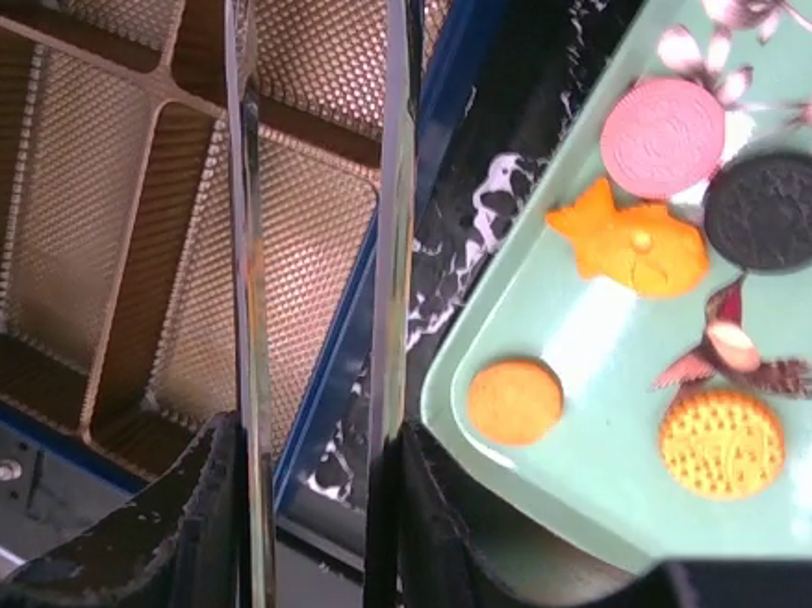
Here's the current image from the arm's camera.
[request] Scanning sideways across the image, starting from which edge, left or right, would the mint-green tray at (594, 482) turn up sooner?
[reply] right
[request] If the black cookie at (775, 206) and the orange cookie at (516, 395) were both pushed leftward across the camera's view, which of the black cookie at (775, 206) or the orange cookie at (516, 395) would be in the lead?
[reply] the orange cookie
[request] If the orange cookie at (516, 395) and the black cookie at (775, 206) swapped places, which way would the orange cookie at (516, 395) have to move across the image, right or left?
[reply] right
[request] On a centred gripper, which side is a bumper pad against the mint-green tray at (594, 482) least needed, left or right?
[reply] left
